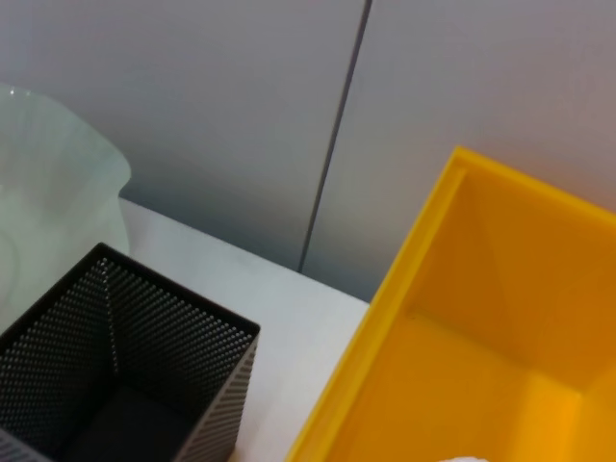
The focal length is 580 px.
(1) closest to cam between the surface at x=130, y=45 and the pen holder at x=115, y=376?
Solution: the pen holder at x=115, y=376
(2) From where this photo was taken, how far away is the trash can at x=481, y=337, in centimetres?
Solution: roughly 34.6 centimetres
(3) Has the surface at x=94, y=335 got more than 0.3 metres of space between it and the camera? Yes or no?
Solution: no
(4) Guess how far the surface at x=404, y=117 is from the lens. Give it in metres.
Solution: roughly 0.304 metres
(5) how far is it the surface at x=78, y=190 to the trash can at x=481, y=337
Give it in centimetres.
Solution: roughly 24.9 centimetres
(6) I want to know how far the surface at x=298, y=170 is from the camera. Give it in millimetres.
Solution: roughly 355 millimetres
